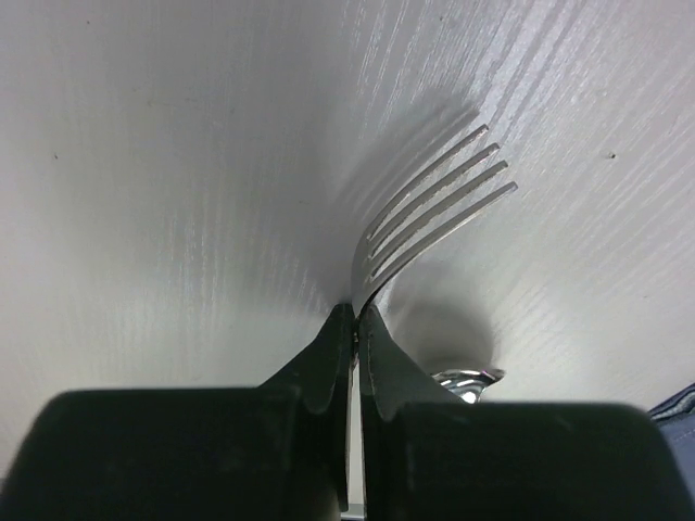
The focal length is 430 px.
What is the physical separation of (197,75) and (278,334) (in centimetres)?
9.5

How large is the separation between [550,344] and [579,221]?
0.06m

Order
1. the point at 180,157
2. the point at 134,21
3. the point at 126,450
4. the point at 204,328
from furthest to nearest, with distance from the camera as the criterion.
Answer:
1. the point at 204,328
2. the point at 180,157
3. the point at 134,21
4. the point at 126,450

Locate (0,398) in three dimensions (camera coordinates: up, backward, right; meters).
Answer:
(-0.063, -0.191, -0.160)

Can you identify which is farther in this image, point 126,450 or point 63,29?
point 63,29

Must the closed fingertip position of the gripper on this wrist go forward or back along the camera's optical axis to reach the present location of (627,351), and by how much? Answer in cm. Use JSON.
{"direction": "forward", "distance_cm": 2.0}

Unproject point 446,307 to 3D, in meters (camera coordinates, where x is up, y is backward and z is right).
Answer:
(-0.016, -0.147, 0.032)

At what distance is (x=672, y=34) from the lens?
85mm

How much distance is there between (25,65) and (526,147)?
112mm

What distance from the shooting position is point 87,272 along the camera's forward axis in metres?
0.13

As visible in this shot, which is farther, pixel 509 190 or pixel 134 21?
pixel 509 190

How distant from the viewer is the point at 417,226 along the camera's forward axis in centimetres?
12.0

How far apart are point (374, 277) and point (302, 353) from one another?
42mm

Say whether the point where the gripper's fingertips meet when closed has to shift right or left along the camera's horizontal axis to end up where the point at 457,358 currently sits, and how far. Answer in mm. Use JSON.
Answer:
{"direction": "right", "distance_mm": 41}

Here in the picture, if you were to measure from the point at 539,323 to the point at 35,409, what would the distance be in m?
0.23

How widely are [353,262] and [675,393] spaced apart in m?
0.17

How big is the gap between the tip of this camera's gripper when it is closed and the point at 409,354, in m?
0.03

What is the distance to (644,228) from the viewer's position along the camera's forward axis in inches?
4.83

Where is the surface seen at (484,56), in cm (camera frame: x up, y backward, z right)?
(4.3, -8.8, 2.8)

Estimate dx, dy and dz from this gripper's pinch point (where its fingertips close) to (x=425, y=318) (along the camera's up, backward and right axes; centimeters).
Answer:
(-0.1, -0.1, 2.5)

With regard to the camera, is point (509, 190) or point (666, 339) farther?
point (666, 339)

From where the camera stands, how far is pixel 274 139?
10.1 centimetres

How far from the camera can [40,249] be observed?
125mm

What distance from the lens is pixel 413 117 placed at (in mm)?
98

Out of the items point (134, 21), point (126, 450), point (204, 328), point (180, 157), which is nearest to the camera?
point (126, 450)

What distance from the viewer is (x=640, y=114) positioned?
0.319ft

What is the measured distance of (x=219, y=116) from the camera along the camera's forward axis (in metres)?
0.10
